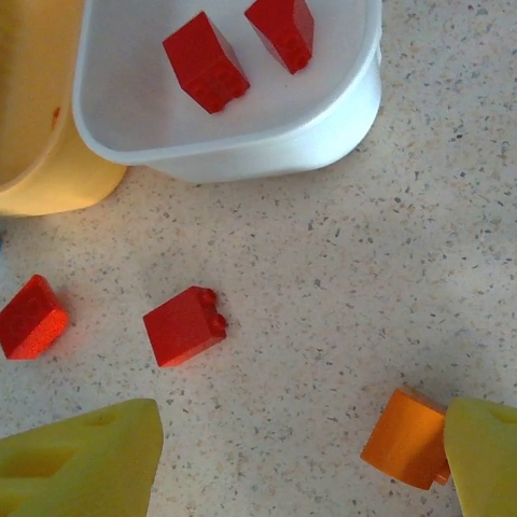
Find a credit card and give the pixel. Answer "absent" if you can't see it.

absent

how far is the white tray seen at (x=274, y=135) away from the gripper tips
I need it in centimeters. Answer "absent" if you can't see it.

About 11.7 cm.

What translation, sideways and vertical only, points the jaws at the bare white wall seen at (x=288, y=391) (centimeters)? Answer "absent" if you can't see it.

absent

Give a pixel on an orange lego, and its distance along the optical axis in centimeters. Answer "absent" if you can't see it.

(x=408, y=439), 16.5 cm

